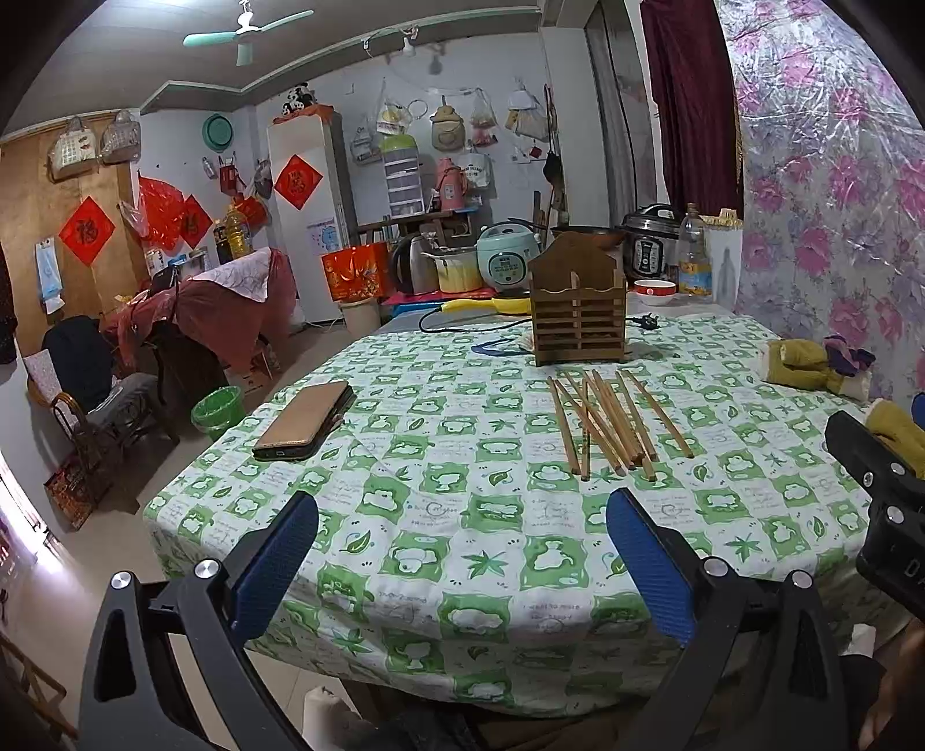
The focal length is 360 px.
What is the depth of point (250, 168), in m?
2.203
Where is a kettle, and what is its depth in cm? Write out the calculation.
Location: (412, 270)
Edge pixels: (390, 269), (433, 261)
Span in pixels = √((433 − 390)² + (269 − 261)²) = 44 px
Physical span ≈ 15.5 cm
Depth = focal length × physical span / span in pixels = 360 × 15.5 / 44 = 126.8 cm
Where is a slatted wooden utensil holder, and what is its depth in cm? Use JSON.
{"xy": [576, 282], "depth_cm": 47.3}
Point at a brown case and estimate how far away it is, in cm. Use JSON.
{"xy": [300, 428], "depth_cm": 38.3}
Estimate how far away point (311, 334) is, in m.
2.578
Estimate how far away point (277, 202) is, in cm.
217.7
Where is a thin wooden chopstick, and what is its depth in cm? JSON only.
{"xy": [666, 420], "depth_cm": 34.3}
